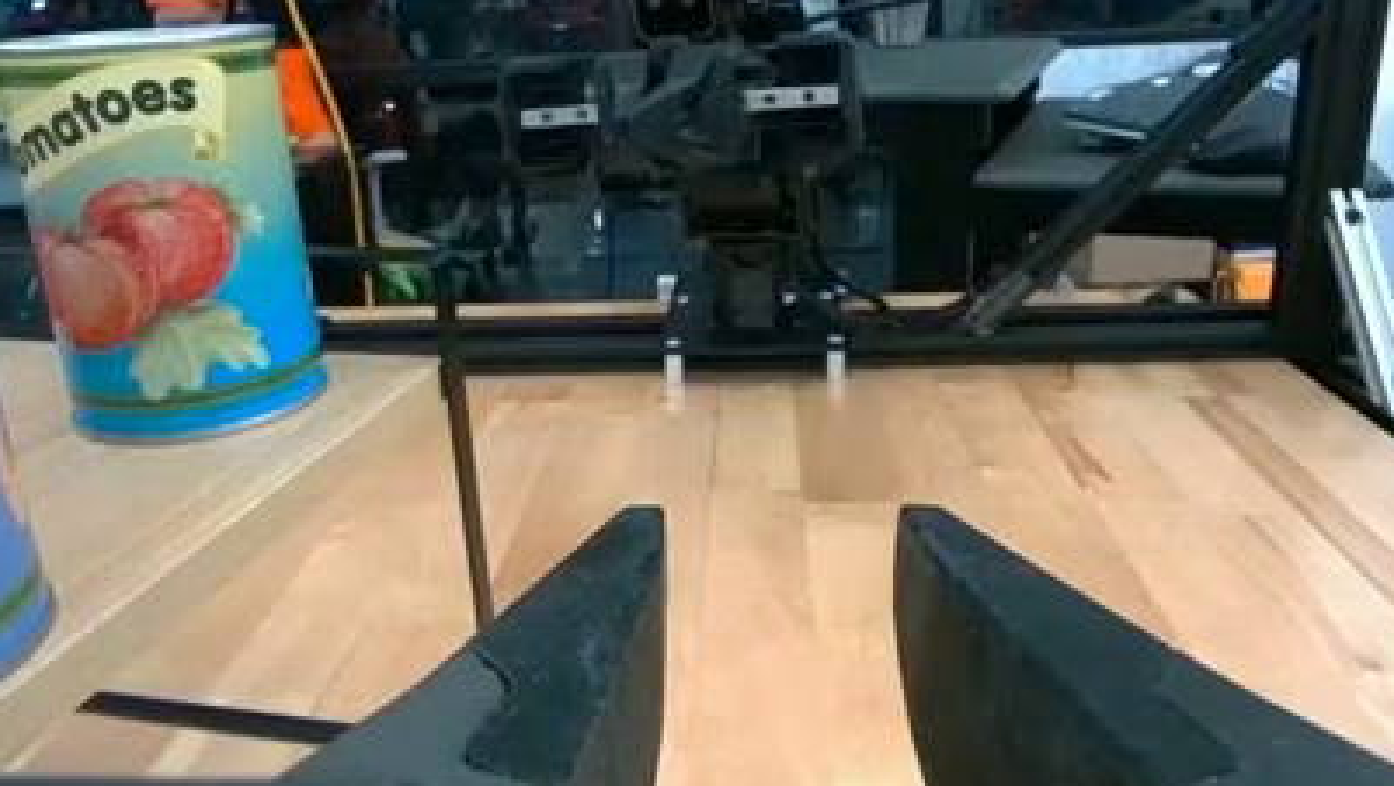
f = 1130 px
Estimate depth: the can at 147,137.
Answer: 26.0 centimeters, roughly.
